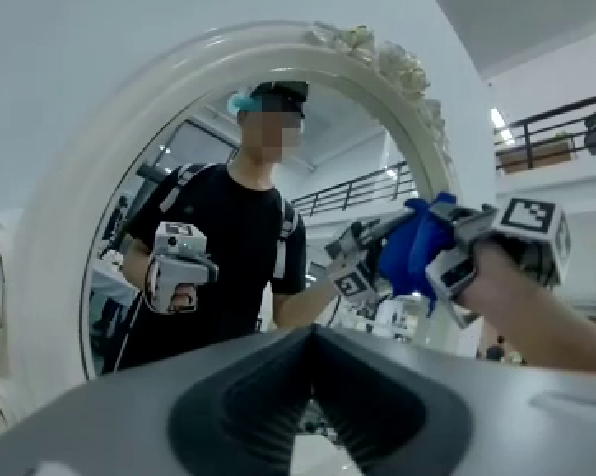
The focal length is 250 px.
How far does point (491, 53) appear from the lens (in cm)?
251.4

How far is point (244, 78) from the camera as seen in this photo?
8.79 inches

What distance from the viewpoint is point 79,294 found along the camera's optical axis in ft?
0.551

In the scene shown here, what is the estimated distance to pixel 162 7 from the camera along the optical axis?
0.165m

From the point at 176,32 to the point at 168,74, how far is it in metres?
0.058

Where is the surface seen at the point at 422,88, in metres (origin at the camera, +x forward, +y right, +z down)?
(0.308, 0.189, -0.223)

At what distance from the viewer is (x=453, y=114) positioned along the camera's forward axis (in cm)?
46.3

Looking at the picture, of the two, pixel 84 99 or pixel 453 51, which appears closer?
pixel 84 99

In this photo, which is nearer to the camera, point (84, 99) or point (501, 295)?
point (84, 99)

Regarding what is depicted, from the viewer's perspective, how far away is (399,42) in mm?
366

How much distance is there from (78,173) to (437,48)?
0.741m

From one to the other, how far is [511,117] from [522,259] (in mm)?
4897

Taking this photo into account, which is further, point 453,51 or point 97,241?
point 453,51

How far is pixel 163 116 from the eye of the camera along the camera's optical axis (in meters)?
0.184

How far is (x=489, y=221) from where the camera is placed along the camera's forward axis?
22.8 centimetres

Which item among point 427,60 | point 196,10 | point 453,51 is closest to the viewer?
point 196,10

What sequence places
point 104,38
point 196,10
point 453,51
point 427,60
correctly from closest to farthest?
1. point 104,38
2. point 196,10
3. point 427,60
4. point 453,51

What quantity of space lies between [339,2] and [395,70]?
0.505 ft

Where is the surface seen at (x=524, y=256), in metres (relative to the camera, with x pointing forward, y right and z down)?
(0.200, 0.228, 0.026)

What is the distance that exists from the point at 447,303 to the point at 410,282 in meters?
0.071

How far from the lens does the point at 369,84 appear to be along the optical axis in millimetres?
303

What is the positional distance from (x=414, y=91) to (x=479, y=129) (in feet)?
1.435

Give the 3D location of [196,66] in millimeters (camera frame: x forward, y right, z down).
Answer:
(179, -91, -148)
